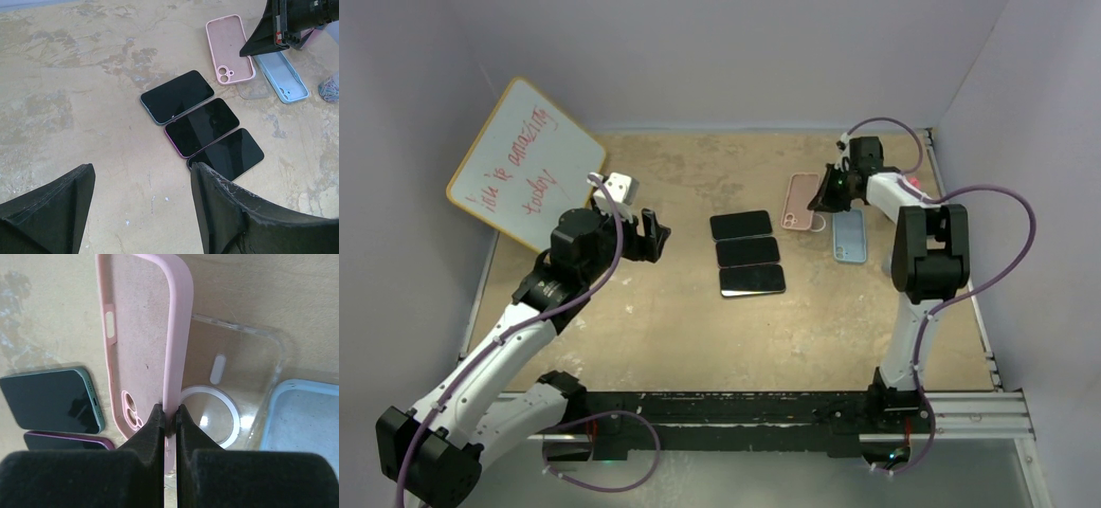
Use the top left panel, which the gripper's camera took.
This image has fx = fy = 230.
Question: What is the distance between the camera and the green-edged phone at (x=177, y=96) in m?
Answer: 0.44 m

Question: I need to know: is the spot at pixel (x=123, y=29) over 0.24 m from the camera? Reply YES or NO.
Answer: YES

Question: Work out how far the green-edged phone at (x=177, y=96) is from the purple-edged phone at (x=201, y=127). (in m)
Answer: 0.08 m

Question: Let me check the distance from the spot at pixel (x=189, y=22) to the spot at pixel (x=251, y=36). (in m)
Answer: 0.16 m

